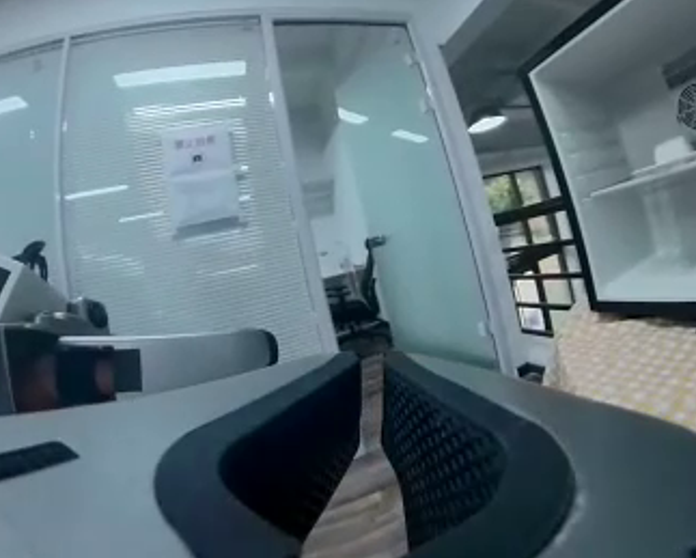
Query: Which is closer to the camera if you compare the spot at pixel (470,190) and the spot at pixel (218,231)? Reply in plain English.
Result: That would be the spot at pixel (218,231).
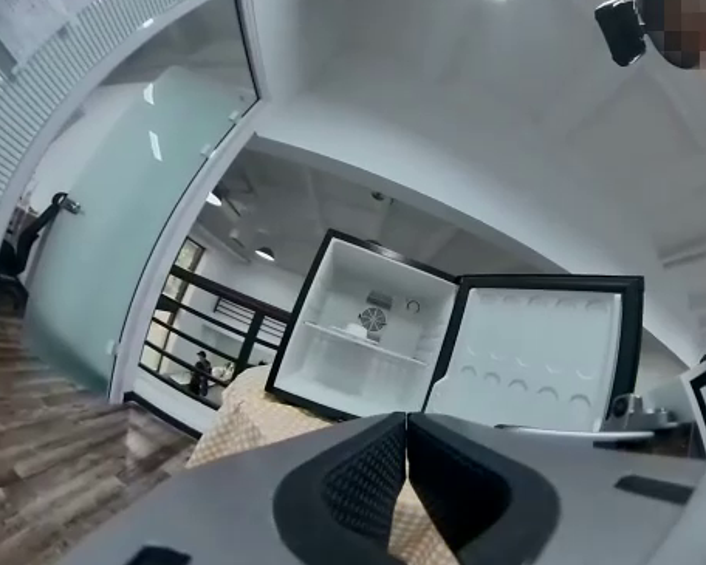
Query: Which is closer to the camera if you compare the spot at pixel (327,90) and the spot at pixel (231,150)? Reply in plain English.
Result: That would be the spot at pixel (231,150).
